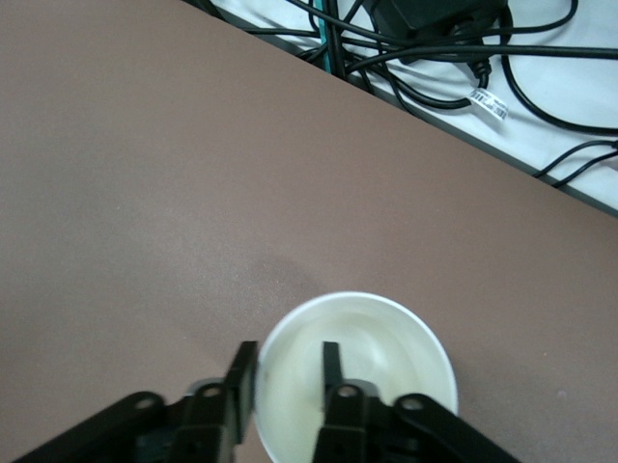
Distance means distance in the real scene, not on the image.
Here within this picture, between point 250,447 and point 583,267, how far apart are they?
8.98 inches

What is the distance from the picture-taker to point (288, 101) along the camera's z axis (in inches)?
10.54

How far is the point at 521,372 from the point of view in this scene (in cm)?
21.6

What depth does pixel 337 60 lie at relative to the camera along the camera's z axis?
27.6 cm

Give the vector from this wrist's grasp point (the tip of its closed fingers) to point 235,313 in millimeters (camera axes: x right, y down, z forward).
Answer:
(-38, -13, 69)

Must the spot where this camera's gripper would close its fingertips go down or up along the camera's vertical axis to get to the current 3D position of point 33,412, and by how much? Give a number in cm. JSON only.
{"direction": "down", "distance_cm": 4.5}

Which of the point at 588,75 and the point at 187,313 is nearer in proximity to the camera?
the point at 187,313

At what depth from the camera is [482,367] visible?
218mm

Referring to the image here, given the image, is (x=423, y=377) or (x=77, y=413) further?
(x=77, y=413)

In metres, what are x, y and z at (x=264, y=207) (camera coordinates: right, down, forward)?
(-0.032, -0.018, 0.249)

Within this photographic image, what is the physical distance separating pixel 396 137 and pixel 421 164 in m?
0.03

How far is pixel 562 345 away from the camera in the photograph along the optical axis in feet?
0.72

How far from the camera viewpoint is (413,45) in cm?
26.5

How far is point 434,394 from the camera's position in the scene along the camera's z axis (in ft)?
0.49

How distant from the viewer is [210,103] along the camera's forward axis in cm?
27.1

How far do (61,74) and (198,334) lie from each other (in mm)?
227

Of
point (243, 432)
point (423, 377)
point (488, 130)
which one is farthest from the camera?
point (488, 130)

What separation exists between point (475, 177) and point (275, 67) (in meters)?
0.16

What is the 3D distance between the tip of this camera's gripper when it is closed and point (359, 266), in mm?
93

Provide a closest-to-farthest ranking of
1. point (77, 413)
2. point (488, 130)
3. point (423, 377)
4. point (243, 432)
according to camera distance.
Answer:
point (243, 432) → point (423, 377) → point (77, 413) → point (488, 130)

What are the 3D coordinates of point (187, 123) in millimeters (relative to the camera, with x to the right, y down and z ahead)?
(-89, -80, 268)

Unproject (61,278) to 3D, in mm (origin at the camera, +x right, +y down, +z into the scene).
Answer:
(-165, 28, 244)

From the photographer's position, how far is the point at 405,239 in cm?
23.9

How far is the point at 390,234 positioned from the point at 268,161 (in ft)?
0.32

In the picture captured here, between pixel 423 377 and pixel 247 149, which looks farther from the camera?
pixel 247 149

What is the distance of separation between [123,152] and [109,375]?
0.492 ft

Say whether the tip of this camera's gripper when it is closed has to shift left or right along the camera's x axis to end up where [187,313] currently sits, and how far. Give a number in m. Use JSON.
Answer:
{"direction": "left", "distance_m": 0.068}
